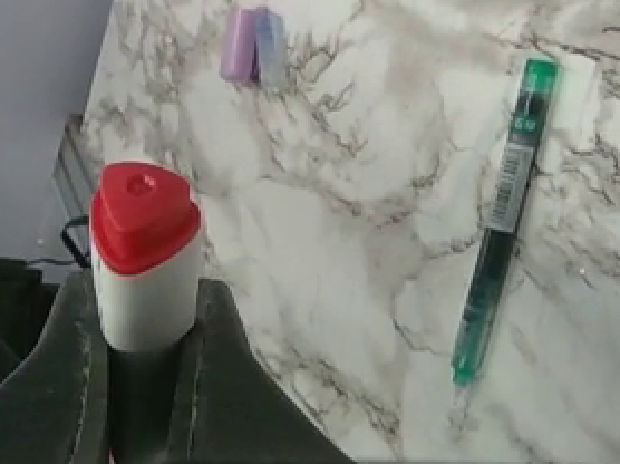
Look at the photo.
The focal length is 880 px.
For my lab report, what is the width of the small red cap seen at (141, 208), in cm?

1.2 cm.

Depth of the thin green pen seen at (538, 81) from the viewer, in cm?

29.1 cm.

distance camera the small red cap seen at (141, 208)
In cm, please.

9.8 cm.

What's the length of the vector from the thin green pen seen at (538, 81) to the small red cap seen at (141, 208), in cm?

23.0 cm.

